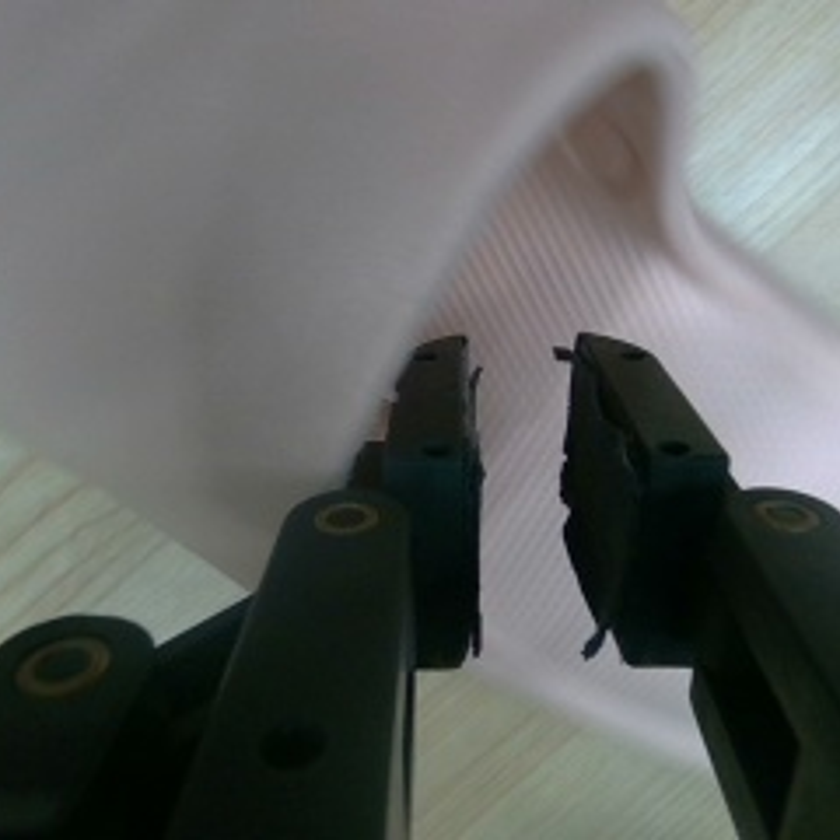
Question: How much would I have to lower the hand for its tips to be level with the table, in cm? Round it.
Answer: 4 centimetres

